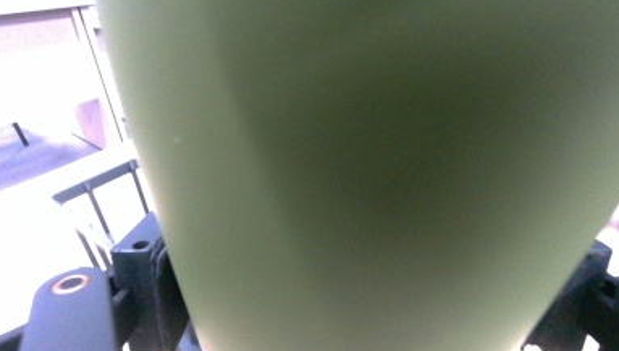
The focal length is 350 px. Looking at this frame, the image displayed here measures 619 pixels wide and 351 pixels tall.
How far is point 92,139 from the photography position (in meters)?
1.840

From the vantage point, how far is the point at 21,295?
0.256 meters

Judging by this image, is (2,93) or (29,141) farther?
(29,141)

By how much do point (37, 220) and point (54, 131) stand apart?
210.1 cm

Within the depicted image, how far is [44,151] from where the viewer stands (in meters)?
1.819

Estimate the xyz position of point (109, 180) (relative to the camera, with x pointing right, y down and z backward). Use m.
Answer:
(-0.120, 0.003, -0.209)

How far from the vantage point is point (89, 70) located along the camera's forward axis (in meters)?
1.468

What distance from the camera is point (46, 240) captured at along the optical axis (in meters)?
0.304

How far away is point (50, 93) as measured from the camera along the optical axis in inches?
54.66

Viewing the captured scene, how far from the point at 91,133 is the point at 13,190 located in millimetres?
1664

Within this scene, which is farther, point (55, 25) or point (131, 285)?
point (55, 25)

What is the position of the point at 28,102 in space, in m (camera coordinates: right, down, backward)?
(-1.082, -0.280, -1.339)

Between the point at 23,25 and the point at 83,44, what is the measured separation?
19.2 centimetres

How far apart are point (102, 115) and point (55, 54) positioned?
0.335 m

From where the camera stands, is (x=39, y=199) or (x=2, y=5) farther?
(x=2, y=5)

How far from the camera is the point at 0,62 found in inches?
48.23

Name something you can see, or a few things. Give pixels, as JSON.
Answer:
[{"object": "bottle", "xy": [372, 175]}]

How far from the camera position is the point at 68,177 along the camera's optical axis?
0.389 m
